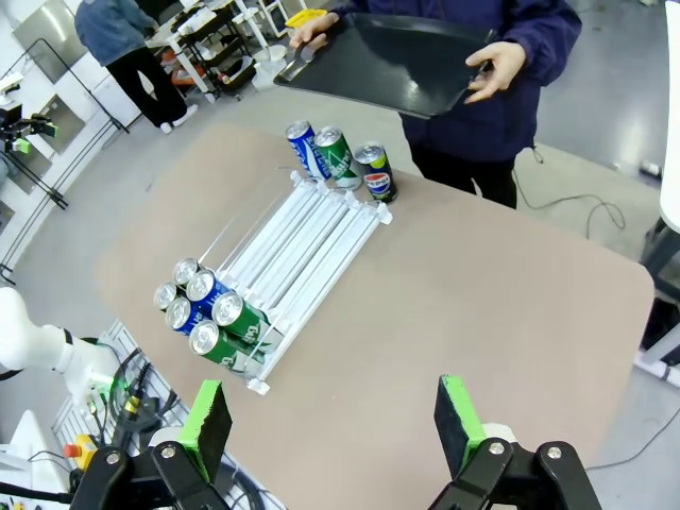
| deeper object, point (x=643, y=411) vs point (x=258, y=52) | Point (x=258, y=52) |
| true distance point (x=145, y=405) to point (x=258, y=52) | 3075 mm |
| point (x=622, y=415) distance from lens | 1050 mm |
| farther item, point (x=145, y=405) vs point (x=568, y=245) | Point (x=145, y=405) |
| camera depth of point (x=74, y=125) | 3321 mm |
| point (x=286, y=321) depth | 635 mm |
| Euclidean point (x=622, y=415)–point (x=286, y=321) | 1275 mm |
